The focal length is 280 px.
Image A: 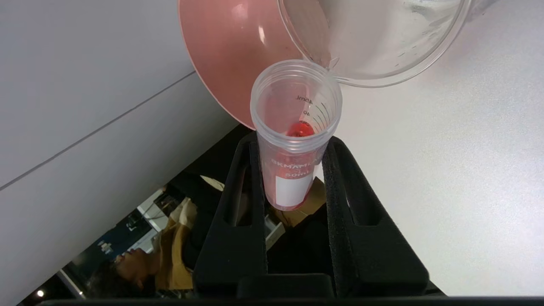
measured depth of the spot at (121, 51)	30.6 centimeters.
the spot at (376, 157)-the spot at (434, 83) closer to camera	The spot at (434, 83).
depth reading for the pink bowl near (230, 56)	29.1 centimeters.
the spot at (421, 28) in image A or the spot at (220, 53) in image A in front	The spot at (421, 28) in image A.
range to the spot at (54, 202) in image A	39.5 centimeters.
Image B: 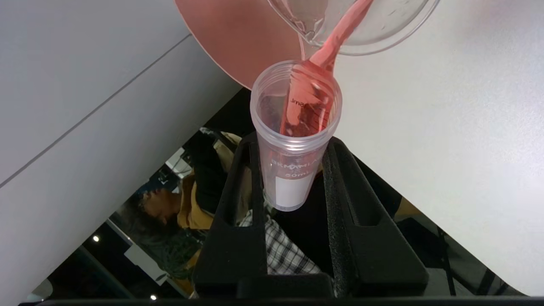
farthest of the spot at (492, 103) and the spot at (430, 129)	The spot at (430, 129).
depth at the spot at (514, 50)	17.1 centimeters.
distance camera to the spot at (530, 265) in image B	31.2 centimeters.
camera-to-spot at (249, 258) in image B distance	7.1 centimeters.
